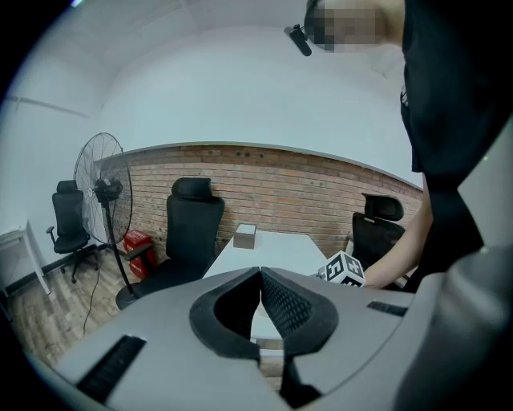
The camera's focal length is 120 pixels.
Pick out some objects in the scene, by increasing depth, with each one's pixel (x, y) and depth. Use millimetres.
white side table: [298, 254]; 691 mm
black office chair: [194, 215]; 899 mm

